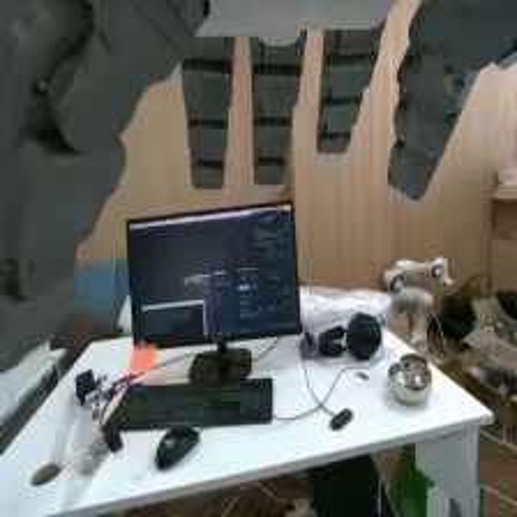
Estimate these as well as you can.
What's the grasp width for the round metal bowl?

approx. 10.1cm

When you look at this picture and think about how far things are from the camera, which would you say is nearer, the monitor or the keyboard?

the keyboard

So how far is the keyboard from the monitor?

approx. 29.7cm

